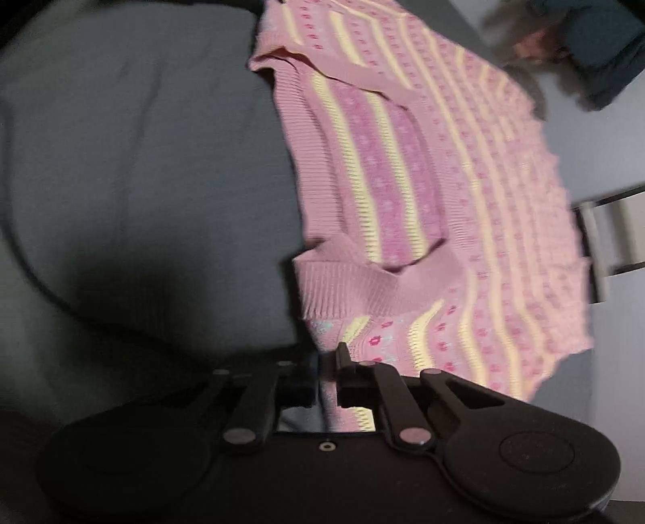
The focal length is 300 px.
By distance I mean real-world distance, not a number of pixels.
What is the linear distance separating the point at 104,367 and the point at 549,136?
1830 millimetres

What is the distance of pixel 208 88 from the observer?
0.442 feet

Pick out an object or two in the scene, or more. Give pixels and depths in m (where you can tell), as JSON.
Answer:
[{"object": "ribbed neckband", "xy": [355, 290], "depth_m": 0.144}, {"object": "sweater", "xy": [443, 181]}]

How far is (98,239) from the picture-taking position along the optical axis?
0.335 ft

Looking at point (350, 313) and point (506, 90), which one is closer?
point (350, 313)

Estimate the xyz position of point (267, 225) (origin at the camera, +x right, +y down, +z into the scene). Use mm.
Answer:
(-29, -25, 141)

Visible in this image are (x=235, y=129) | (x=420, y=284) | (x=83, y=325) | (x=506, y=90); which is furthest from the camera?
(x=506, y=90)

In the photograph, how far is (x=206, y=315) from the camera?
12.1cm

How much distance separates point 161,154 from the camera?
0.12 m

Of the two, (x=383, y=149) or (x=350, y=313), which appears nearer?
(x=350, y=313)

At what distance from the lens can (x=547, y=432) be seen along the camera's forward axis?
4.7cm

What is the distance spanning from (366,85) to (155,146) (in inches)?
5.86

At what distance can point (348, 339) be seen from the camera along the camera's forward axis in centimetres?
14.5

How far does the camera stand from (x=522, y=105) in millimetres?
368

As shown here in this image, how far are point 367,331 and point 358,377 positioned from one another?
0.05 m

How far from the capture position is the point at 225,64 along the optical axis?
0.466 ft

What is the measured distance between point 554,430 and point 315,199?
0.467ft

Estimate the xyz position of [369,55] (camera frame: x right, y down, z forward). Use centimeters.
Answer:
(3.5, -18.7, 19.8)
